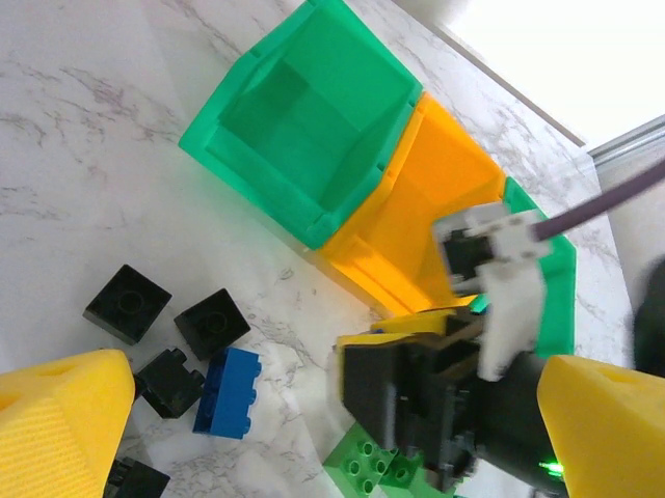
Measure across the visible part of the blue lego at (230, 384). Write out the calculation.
True span ≈ 4.7 cm
Endpoints: (220, 436), (237, 349)
Span in the image = √((237 - 220)² + (436 - 349)²) = 89 px
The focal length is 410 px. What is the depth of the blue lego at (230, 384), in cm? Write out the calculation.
Depth = focal length × true span / span in the image = 410 × 4.7 / 89 = 21.7 cm
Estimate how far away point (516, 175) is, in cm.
58.8
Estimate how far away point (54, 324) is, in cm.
21.7
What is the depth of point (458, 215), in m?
0.18
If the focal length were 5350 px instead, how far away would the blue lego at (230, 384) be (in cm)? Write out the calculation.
Depth = focal length × true span / span in the image = 5350 × 4.7 / 89 = 282.5 cm
